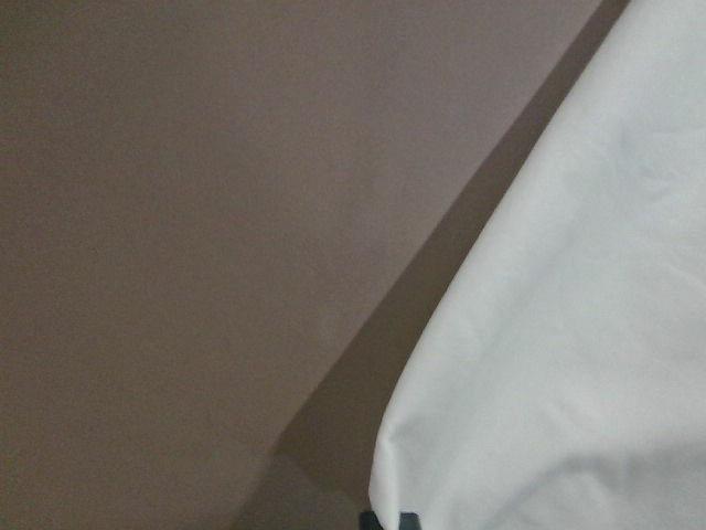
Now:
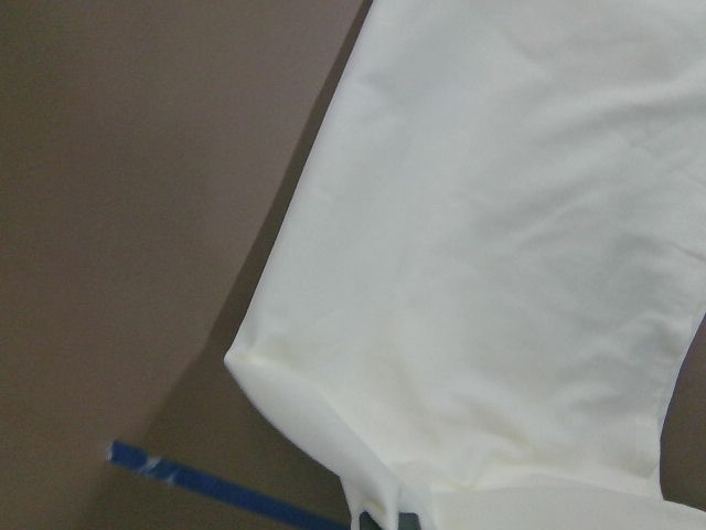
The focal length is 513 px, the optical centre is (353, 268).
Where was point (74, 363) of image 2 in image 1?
[158, 436]
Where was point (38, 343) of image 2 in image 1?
[113, 397]
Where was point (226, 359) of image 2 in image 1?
[374, 470]
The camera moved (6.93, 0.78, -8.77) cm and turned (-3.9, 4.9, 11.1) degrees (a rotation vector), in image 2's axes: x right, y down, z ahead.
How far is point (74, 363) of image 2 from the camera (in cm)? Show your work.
Match in image 1: (158, 436)
Lens distortion: small
With the camera's turn undone = (158, 436) rotated by (3.9, -4.9, -11.1) degrees = (145, 442)
Parallax in y = 442 − 363 = 79 px
Pixels from centre = 442 − 268 = 174 px
Depth = (focal length × move down − pixels from centre × move ahead) / parallax = (513 × 0.78 − 174 × (-8.77)) / 79 = (400.14 − (-1525.98)) / 79 = 1926.12 / 79 = 24.4 cm
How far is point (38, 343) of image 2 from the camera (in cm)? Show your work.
Match in image 1: (113, 397)
Lens distortion: small
With the camera's turn undone = (113, 397) rotated by (3.9, -4.9, -11.1) degrees = (90, 414)
Parallax in y = 414 − 343 = 71 px
Pixels from centre = 414 − 268 = 146 px
Depth = (focal length × move down − pixels from centre × move ahead) / parallax = (513 × 0.78 − 146 × (-8.77)) / 71 = (400.14 − (-1280.42)) / 71 = 1680.56 / 71 = 23.7 cm
